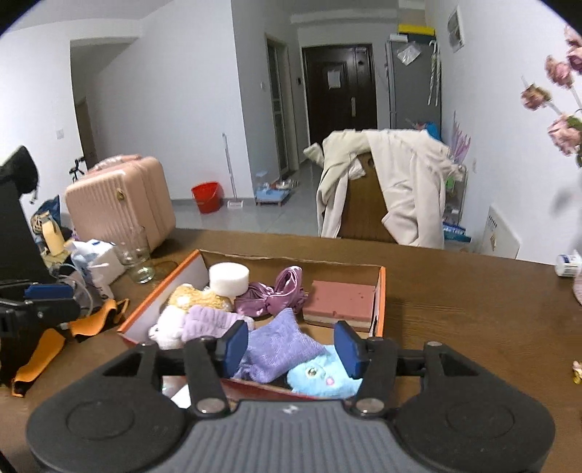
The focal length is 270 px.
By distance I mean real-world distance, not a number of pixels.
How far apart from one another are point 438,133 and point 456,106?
618mm

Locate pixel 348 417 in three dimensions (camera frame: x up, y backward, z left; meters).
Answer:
(-0.034, -0.051, -0.012)

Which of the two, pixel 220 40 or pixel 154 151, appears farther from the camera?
pixel 154 151

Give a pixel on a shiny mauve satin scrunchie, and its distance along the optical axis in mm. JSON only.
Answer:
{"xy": [280, 295], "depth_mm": 380}

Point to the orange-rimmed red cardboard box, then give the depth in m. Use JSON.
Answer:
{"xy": [380, 291], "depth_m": 0.342}

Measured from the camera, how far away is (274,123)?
3.163 metres

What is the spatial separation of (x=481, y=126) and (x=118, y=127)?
4070 mm

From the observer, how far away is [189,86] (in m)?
2.338

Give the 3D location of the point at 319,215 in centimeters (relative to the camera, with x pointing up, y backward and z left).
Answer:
(20.3, -116.3, -11.8)

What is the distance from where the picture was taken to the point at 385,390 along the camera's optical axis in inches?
2.49

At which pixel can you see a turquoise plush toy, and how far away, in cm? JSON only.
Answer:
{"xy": [320, 375], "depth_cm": 26.6}

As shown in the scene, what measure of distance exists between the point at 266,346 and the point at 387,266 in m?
0.307

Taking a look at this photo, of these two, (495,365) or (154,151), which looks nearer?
(495,365)

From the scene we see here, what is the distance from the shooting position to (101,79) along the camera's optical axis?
2.461m

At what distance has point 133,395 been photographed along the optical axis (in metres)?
0.052

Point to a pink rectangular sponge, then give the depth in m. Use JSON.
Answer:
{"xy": [342, 297], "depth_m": 0.396}

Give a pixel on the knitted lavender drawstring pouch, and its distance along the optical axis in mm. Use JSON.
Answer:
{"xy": [280, 344], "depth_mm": 311}

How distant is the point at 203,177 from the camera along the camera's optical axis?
115.30 inches

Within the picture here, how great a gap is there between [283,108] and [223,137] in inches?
57.23

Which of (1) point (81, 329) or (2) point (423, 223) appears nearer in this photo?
(1) point (81, 329)

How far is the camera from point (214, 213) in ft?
9.454

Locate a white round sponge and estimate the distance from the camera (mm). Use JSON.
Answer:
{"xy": [229, 278], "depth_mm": 387}

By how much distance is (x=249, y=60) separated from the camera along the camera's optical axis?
2.303 m
